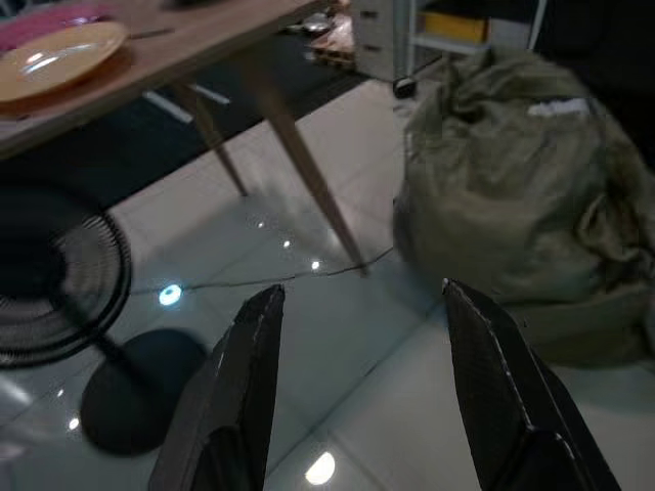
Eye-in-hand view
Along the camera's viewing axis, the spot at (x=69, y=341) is 30.0 inches out.
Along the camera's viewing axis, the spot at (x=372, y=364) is 38.0 inches out.
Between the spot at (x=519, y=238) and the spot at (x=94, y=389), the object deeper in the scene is the spot at (x=94, y=389).
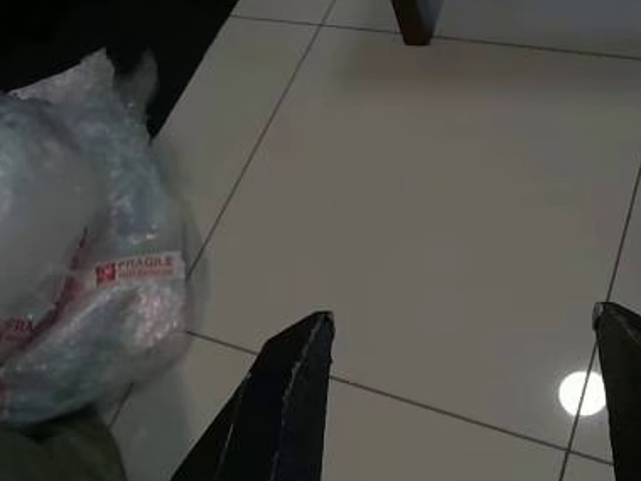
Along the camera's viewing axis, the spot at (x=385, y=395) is 31.8 inches out.
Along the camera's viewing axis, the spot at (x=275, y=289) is 36.3 inches out.
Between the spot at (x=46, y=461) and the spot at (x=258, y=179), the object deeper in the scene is the spot at (x=258, y=179).
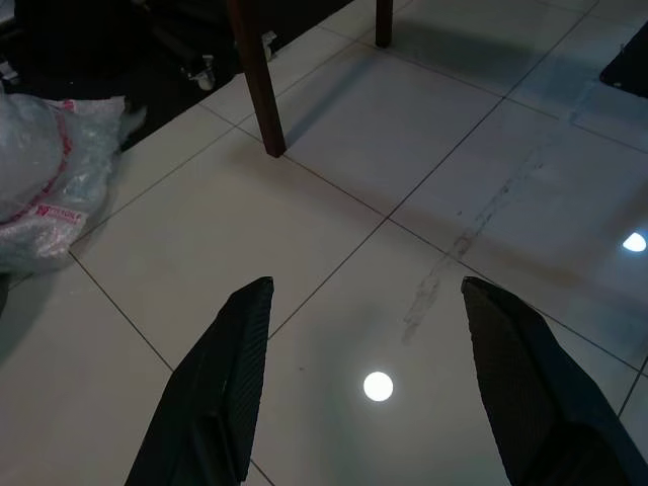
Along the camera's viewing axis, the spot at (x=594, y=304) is 31.3 inches out.
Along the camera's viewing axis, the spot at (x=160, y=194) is 41.2 inches out.
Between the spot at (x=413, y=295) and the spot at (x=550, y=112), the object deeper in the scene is the spot at (x=550, y=112).
